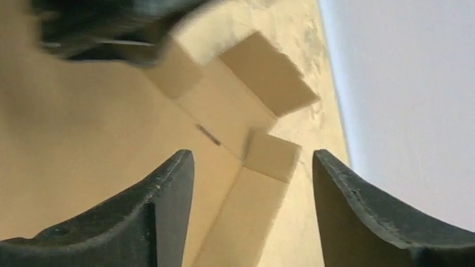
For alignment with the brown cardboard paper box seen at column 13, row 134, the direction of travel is left.
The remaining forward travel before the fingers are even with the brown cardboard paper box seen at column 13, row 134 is 5.9 centimeters.
